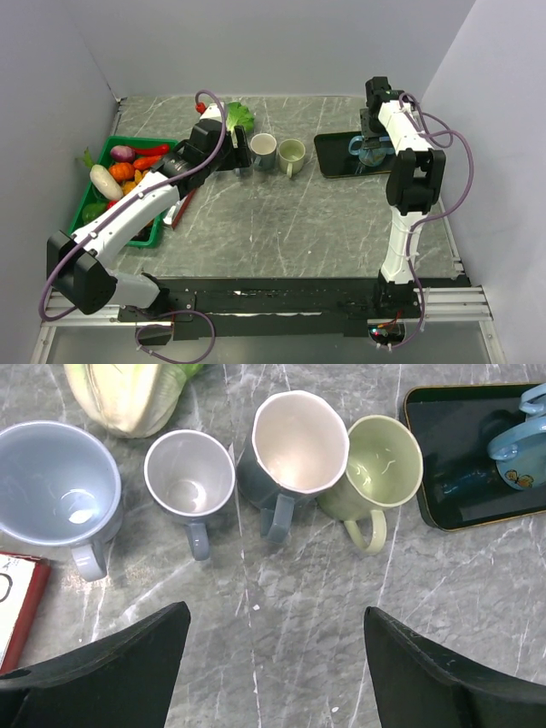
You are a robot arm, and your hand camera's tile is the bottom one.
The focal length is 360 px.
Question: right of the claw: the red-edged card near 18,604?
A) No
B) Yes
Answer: A

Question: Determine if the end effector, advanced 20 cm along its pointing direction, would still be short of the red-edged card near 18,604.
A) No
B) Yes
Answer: A

